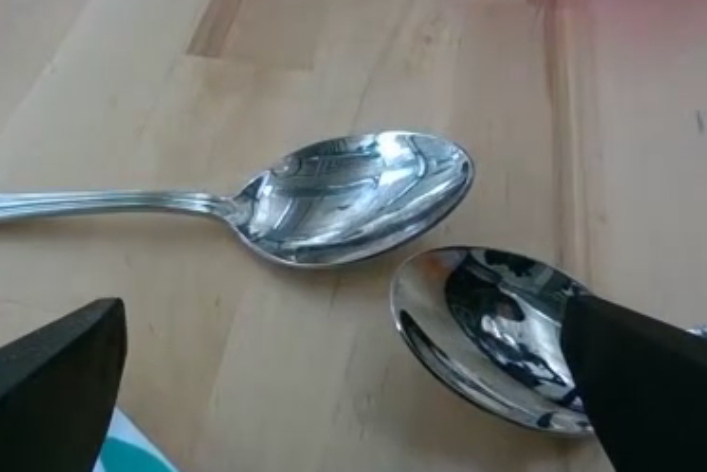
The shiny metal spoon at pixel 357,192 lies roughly 4.9 cm from the fingertips.
